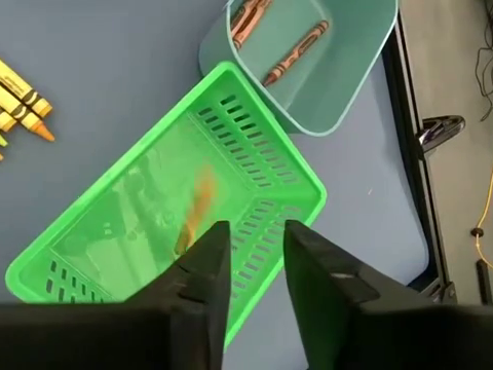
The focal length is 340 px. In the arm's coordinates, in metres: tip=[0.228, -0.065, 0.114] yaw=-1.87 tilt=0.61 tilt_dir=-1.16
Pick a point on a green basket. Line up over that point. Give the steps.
Green basket: pixel (167, 228)
Where the gripper would land: (154, 217)
Gap right in the image ≈ 0.010 m
Gap up in the image ≈ -0.008 m
Image right, in the arm's axes = (cos(yaw), sin(yaw)) = (cos(-1.87), sin(-1.87)) = (-0.295, -0.956)
Image up, in the arm's axes = (-sin(yaw), cos(yaw)) = (0.956, -0.295)
Move = gap right × image right + gap up × image up = 0.010 × (-0.295, -0.956) + (-0.008) × (0.956, -0.295) = (-0.011, -0.007) m
Goal = tip + move = (0.228, -0.065) + (-0.011, -0.007) = (0.217, -0.072) m
Length of the move = √((-0.011)² + (-0.007)²) = 0.013 m
Lined up before the move (within 0.02 m)? 0.013 < 0.02, so yes
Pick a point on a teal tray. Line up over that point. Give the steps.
Teal tray: pixel (311, 63)
Where the gripper would land: (154, 217)
Gap right in the image ≈ 0.136 m
Gap up in the image ≈ 0.128 m
Image right, in the arm's axes = (cos(yaw), sin(yaw)) = (cos(-1.87), sin(-1.87)) = (-0.295, -0.956)
Image up, in the arm's axes = (-sin(yaw), cos(yaw)) = (0.956, -0.295)
Move = gap right × image right + gap up × image up = 0.136 × (-0.295, -0.956) + 0.128 × (0.956, -0.295) = (0.082, -0.168) m
Goal = tip + move = (0.228, -0.065) + (0.082, -0.168) = (0.310, -0.233) m
Length of the move = √(0.082² + (-0.168)²) = 0.187 m
Lined up before the move (within 0.02 m)? 0.187 ≥ 0.02, so no
